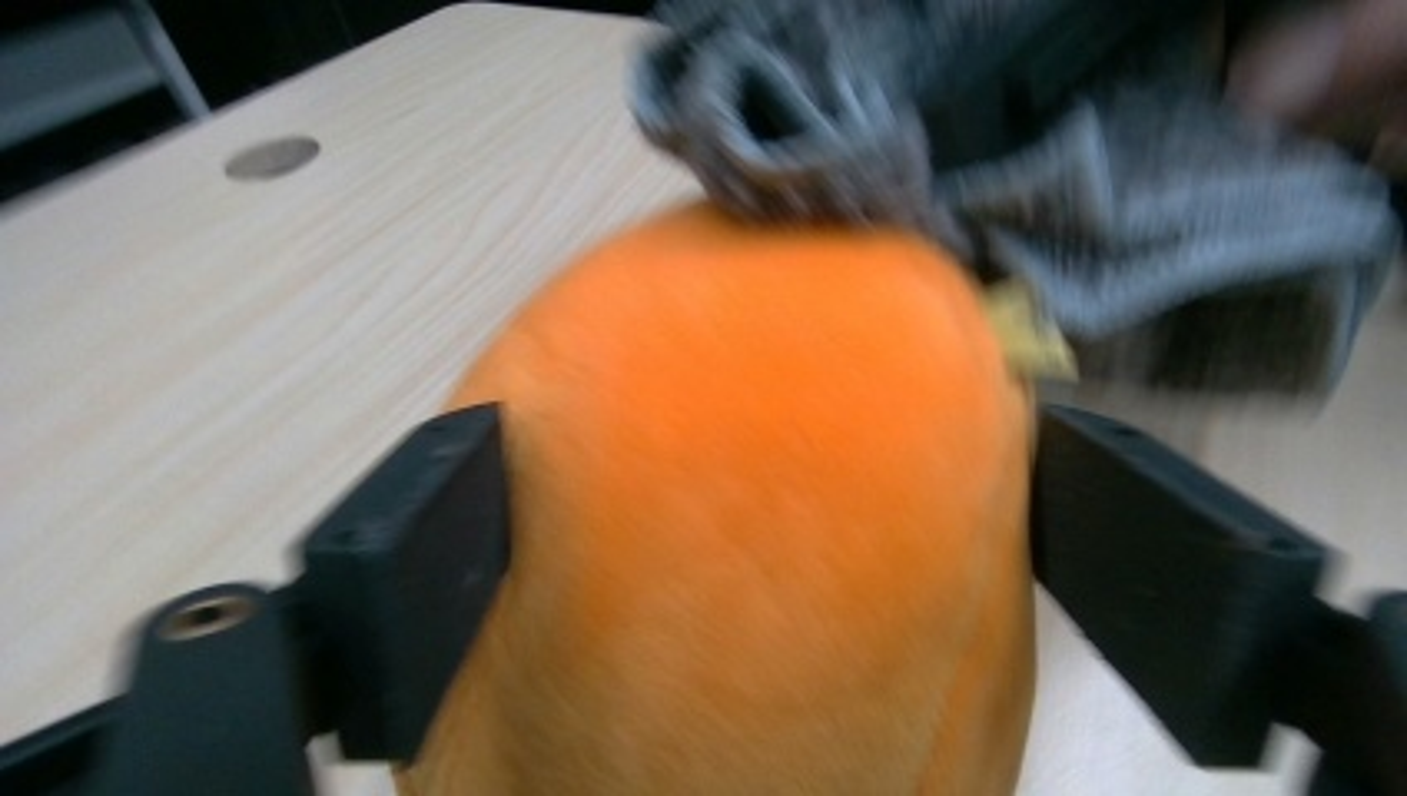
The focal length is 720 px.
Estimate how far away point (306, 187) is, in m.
0.37
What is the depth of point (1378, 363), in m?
0.24
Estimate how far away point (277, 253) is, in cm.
32.3
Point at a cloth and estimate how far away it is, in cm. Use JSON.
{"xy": [1192, 230], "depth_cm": 11.1}
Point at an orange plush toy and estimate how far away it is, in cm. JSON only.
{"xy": [758, 638], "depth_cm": 8.3}
